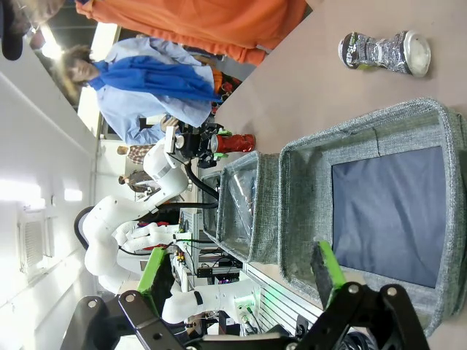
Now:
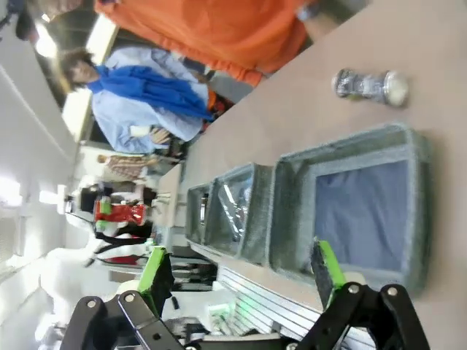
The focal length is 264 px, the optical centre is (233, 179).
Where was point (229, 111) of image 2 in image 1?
[234, 94]
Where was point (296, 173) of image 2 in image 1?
[307, 162]
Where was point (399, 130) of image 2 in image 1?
[428, 111]
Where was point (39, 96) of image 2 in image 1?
[50, 98]
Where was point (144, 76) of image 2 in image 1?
[145, 65]
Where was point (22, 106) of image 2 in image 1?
[33, 111]
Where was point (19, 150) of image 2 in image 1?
[36, 154]
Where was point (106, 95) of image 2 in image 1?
[109, 91]
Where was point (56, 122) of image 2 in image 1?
[71, 120]
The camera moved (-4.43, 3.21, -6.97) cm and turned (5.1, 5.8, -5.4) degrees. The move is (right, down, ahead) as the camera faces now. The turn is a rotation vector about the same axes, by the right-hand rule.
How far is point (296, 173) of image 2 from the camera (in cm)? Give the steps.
In image 1: (307, 162)
Lens distortion: small
With the camera's turn undone = (307, 162) rotated by (-5.1, -5.8, 5.4) degrees = (279, 191)
Parallax in y = 191 - 173 = 18 px
Pixels from centre = 191 - 179 = 12 px
Depth = (focal length * move down - pixels from centre * move ahead) / parallax = (264 * 3.21 - 12 * (-6.97)) / 18 = (847.44 - (-83.64)) / 18 = 931.08 / 18 = 51.7 cm
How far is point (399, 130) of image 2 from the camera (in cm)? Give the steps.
In image 1: (428, 111)
Lens distortion: too large to triangulate
Depth ≈ 27.7 cm
